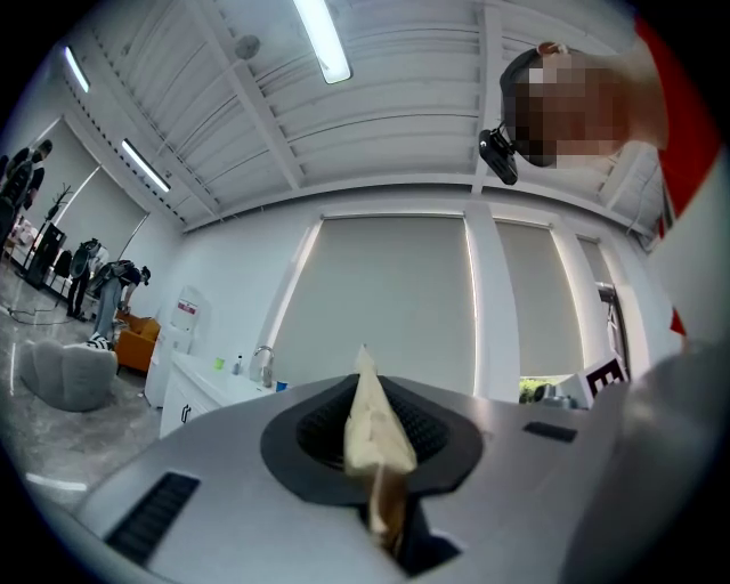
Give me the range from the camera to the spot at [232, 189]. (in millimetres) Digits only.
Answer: 2064
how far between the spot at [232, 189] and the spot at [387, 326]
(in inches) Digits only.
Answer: 119.1
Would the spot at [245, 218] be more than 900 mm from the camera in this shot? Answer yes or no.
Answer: Yes
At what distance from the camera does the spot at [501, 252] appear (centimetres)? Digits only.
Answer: 110.6
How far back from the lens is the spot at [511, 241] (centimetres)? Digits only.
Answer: 129.7
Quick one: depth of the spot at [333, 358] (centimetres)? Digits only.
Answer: 119.4
